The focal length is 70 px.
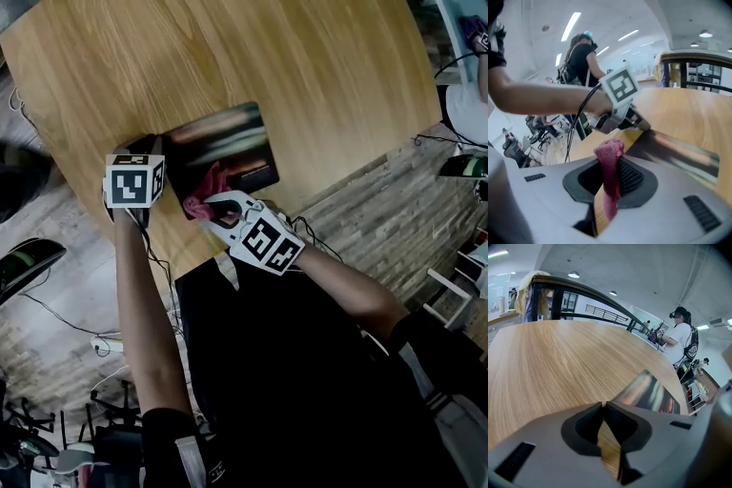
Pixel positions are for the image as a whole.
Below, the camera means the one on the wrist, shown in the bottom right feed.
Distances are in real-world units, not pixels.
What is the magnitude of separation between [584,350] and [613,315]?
6644 mm

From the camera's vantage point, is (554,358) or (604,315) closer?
(554,358)

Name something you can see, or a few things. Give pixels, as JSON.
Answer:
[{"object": "railing", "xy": [574, 291]}]

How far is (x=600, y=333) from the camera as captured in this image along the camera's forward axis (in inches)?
14.38

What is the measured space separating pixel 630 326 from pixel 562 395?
165.4 cm

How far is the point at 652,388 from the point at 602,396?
159mm

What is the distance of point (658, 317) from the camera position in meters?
3.99

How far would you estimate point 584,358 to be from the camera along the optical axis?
173 mm

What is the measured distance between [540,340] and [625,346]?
35.2cm

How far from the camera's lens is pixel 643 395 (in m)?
0.16

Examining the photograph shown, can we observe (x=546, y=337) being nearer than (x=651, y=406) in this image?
No

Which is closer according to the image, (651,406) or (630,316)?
(651,406)

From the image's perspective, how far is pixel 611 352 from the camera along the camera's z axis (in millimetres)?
254

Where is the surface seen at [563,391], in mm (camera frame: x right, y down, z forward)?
(-73, 40, 97)

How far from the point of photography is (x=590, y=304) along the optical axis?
4.69 meters

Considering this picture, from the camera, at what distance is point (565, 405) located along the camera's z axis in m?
0.08

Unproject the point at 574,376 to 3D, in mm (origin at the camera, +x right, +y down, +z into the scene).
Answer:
(-67, 20, 124)

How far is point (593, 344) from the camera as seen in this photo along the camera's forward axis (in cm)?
24.7
